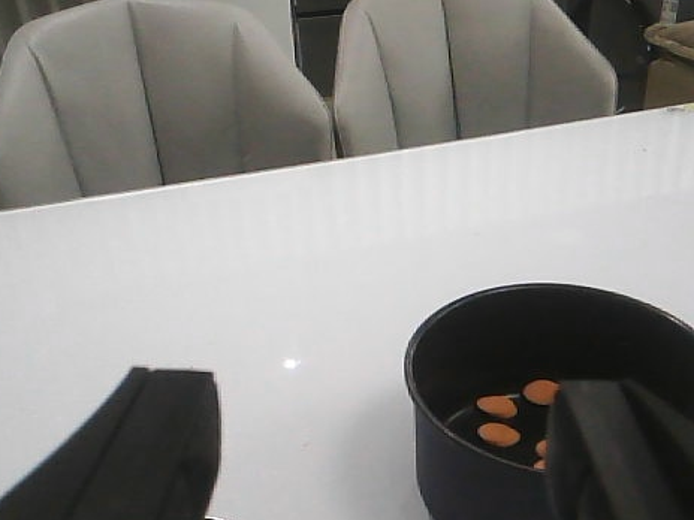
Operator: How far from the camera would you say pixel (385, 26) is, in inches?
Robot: 46.9in
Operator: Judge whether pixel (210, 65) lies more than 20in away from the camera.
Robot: Yes
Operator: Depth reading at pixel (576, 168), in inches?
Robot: 34.0in
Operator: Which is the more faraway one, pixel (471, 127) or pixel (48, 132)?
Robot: Pixel (471, 127)
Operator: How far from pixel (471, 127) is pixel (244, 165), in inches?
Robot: 15.9in
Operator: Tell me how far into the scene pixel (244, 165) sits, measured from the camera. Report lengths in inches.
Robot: 45.5in
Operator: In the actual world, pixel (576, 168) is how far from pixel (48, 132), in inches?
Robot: 28.1in
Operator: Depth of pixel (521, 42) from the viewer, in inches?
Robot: 48.3in
